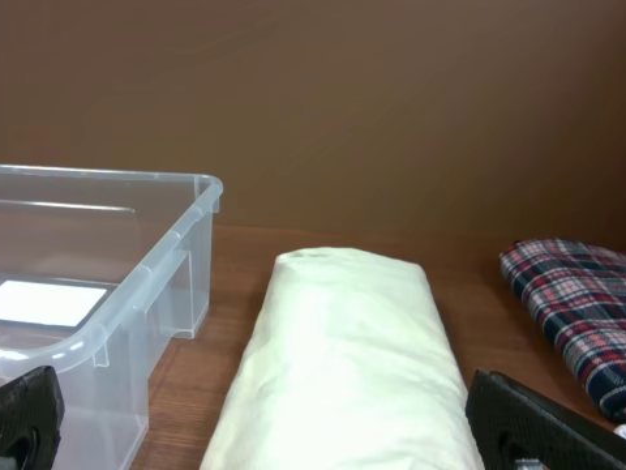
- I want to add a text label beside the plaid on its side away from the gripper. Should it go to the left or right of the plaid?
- Right
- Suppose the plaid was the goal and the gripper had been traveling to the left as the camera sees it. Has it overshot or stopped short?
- Overshot
